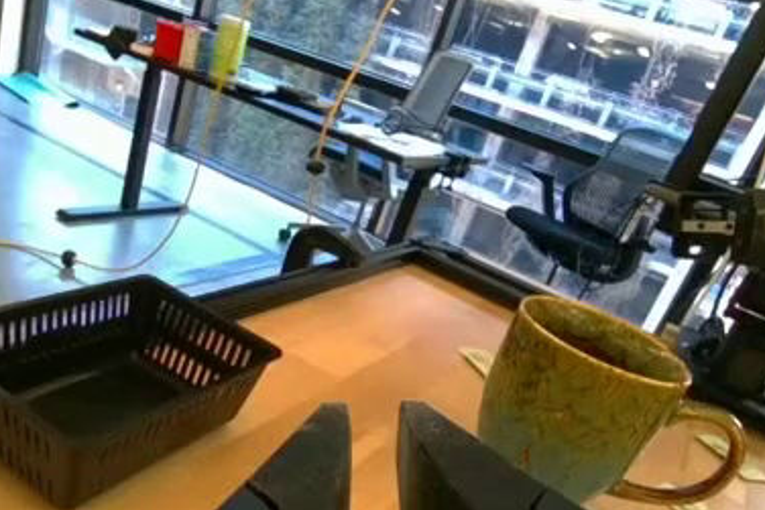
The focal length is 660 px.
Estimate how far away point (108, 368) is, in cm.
41.1
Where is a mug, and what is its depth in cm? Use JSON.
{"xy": [586, 383], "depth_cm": 34.9}
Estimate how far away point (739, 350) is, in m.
0.64
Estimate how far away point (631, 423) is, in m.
0.35
